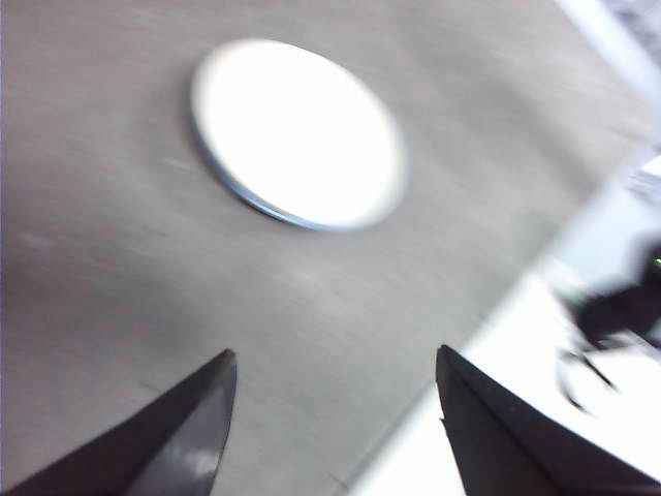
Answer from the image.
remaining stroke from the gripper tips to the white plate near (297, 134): 0.383 meters.
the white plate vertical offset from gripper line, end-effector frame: Up 0.012 meters.
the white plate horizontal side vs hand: Left.
